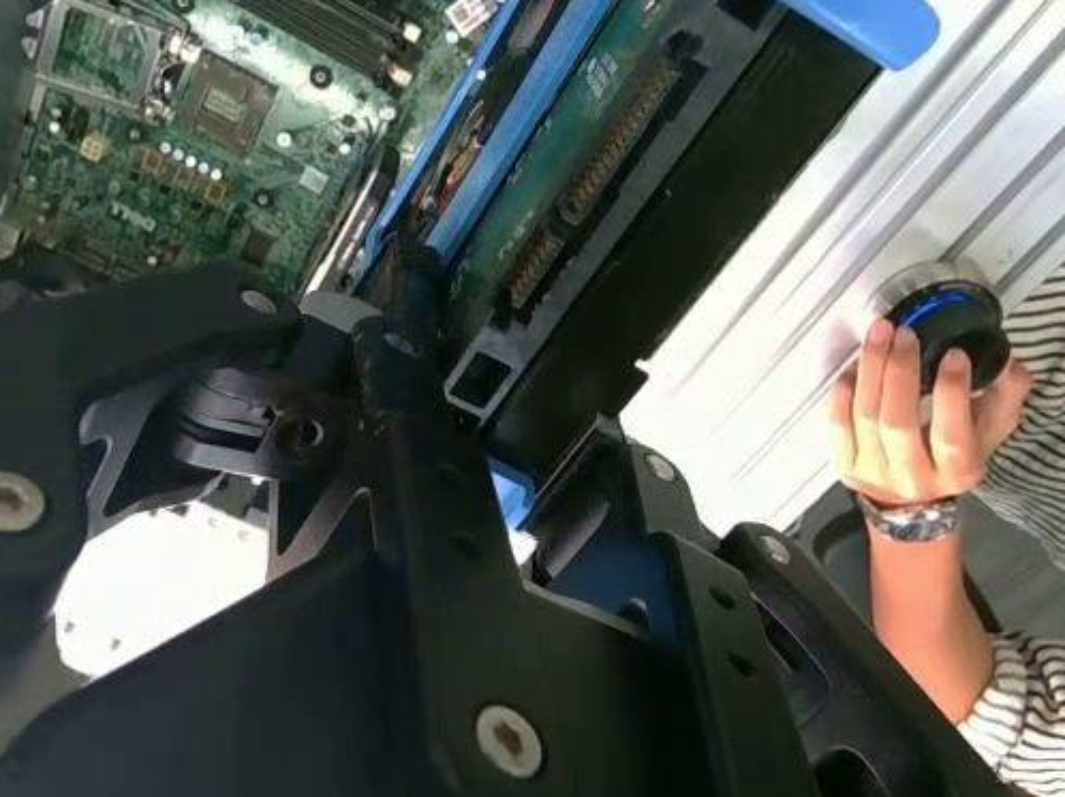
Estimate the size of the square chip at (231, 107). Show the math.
True size ≈ 4.0 cm
Endpoints: (189, 86), (262, 122)
Size in pixels = √((262 - 189)² + (122 - 86)²) = 81 px
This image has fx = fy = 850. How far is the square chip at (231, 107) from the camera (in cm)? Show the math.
Depth = focal length × true size / size in pixels = 850 × 4.0 / 81 = 42.0 cm
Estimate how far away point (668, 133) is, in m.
0.11
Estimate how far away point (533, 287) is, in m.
0.12
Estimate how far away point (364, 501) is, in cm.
9.3
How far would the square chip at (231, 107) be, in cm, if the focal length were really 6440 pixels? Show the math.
Depth = focal length × true size / size in pixels = 6440 × 4.0 / 81 = 318.0 cm
